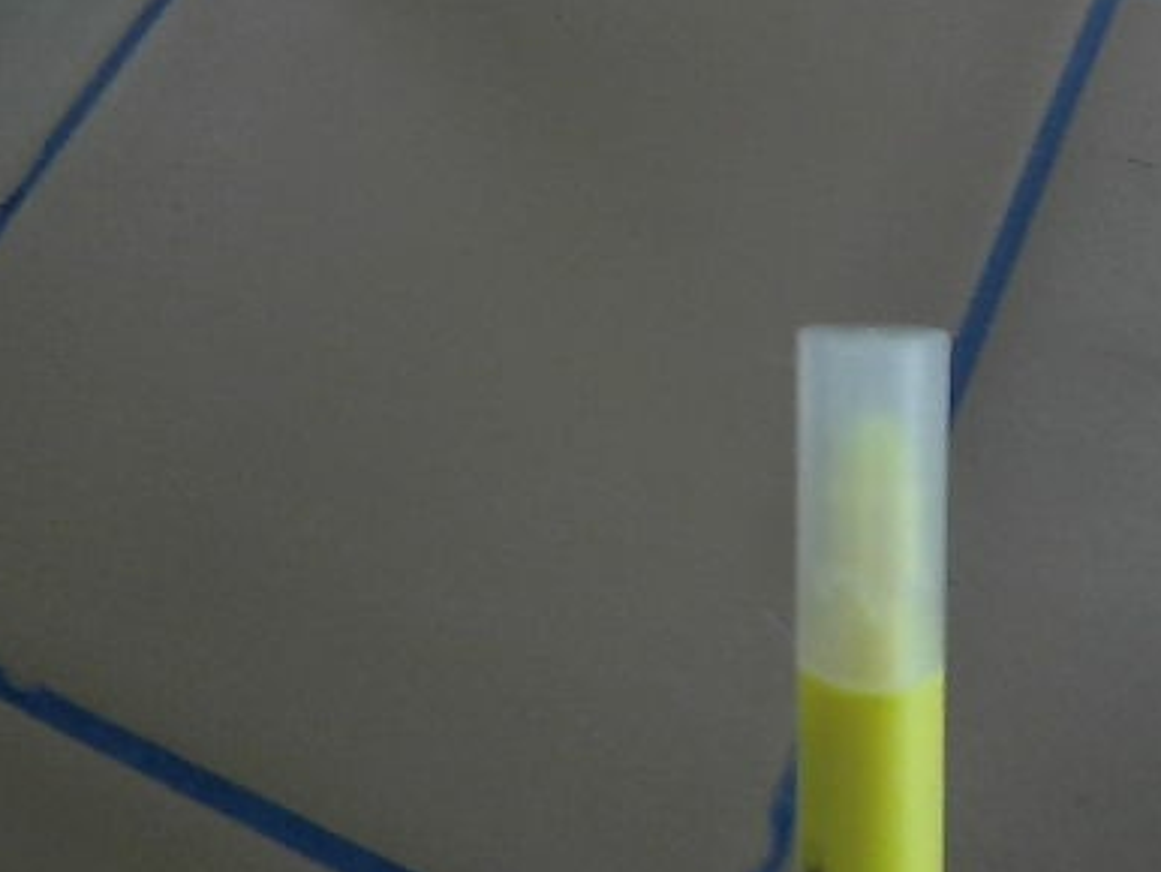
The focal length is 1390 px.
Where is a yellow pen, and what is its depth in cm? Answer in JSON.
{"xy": [873, 386], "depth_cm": 11.9}
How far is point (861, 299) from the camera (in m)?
0.53
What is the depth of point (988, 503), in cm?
47.2
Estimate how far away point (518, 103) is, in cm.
63.6
